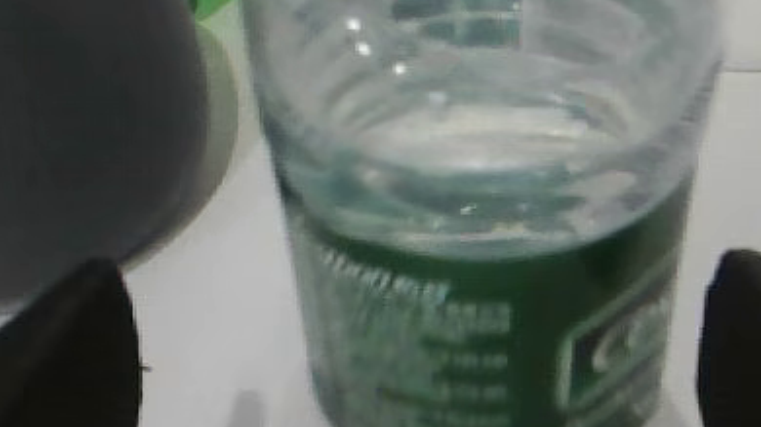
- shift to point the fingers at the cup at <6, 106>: Left by 72 millimetres, then up by 8 millimetres
